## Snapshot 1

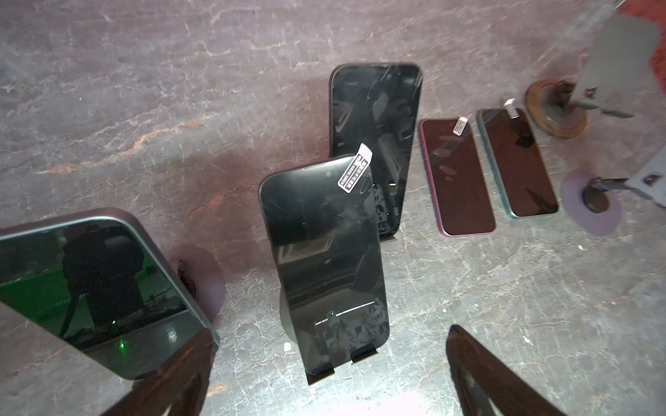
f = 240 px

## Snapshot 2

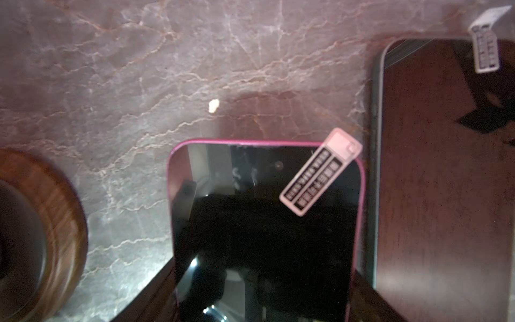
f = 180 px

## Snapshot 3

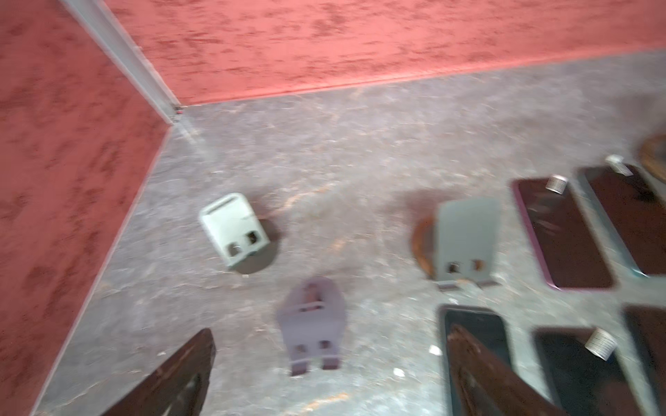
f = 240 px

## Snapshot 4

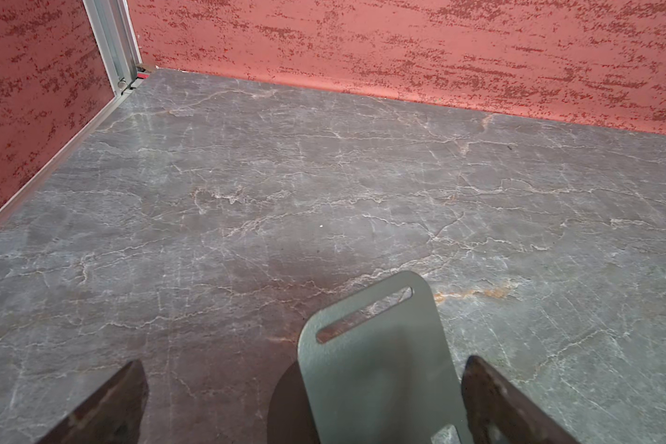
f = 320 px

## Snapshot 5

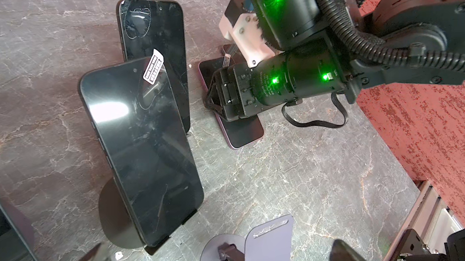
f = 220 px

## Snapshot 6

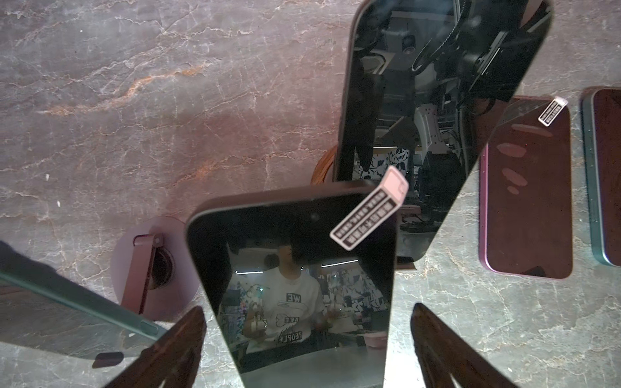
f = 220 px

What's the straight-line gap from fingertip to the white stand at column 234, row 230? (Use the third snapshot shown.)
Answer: 9.8 in
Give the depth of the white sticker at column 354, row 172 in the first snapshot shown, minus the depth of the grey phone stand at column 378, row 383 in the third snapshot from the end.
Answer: 1.4 in
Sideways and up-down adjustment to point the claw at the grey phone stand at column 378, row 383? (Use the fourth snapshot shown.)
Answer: right: 1.0 in / down: 0.6 in
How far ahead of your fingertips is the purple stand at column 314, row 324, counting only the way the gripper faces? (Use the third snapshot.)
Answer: 3.9 in
